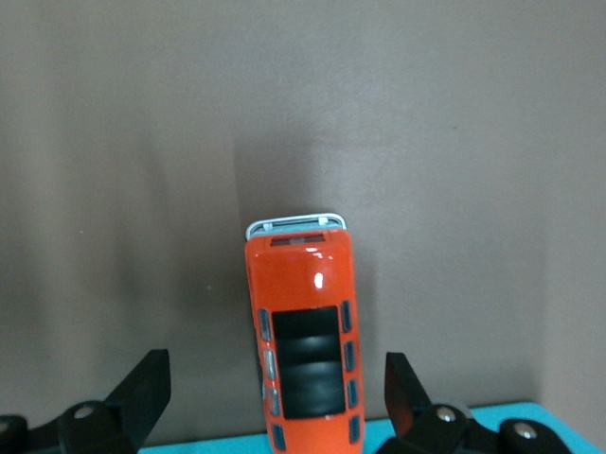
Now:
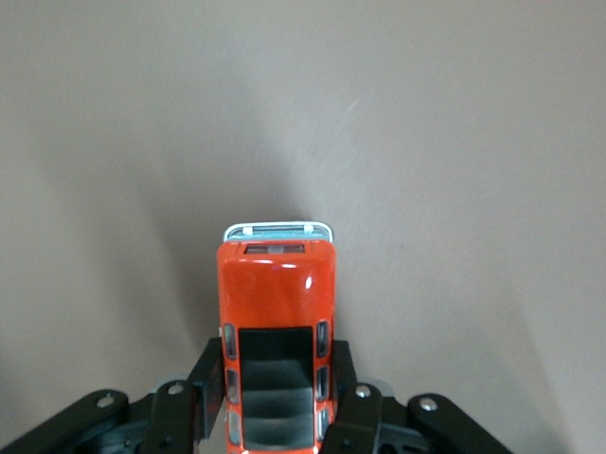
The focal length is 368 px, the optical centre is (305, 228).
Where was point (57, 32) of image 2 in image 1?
out of view
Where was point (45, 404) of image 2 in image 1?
[41, 152]
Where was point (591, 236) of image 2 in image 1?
out of view
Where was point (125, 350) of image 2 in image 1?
[140, 126]
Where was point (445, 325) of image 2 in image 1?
[469, 223]
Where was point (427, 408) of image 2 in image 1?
on the gripper
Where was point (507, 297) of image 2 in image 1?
[539, 218]
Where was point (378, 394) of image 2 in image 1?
on the gripper
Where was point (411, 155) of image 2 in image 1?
[501, 31]
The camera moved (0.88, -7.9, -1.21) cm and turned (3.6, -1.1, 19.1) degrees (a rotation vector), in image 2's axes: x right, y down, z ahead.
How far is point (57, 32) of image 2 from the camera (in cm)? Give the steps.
Same point in image 1: out of view, so can't triangulate
Depth by eye ≈ 18.8 cm
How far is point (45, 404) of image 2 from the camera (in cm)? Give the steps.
Same point in image 1: (41, 152)
Lens distortion: small
With the camera's turn undone = (41, 152) rotated by (-3.6, 1.1, -19.1) degrees = (46, 264)
Shift in y = 264 - 404 = -140 px
Pixels from centre = 264 - 228 = 36 px
Depth = (focal length · move down - pixels from centre · move ahead) / shift = (368 · (-7.9) - 36 · (-1.21)) / (-140) = (-2907.2 - (-43.56)) / (-140) = -2863.64 / (-140) = 20.5 cm
